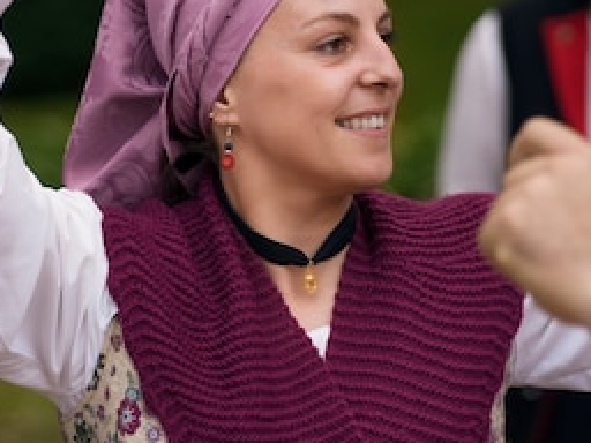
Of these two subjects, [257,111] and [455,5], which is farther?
[455,5]

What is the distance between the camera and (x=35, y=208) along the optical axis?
2.76m

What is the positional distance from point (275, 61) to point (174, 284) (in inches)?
12.9

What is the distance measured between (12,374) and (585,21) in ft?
7.24

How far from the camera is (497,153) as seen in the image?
4822mm

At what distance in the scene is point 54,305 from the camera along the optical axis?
282 cm

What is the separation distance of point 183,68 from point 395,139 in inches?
250

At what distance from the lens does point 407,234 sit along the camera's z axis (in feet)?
10.1

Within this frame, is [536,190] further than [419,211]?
No

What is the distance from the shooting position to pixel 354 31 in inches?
118

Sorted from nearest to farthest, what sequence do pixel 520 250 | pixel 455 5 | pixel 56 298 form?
pixel 520 250 < pixel 56 298 < pixel 455 5

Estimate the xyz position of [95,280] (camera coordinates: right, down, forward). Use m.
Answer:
(-0.26, 0.08, 2.88)

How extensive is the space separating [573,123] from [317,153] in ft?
5.93

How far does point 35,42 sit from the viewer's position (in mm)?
10931

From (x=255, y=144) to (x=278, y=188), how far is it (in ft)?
0.23

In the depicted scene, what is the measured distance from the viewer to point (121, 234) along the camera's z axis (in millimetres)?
2954

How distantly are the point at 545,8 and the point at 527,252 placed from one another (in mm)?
2759

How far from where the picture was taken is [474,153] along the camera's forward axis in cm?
488

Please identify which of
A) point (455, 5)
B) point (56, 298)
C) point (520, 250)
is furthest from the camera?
point (455, 5)

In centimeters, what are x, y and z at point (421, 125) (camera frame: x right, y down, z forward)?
(53, -40, 938)

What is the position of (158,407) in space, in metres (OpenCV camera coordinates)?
(-0.17, 0.23, 2.83)

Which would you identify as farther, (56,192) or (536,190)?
(56,192)

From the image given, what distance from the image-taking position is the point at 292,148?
299 centimetres
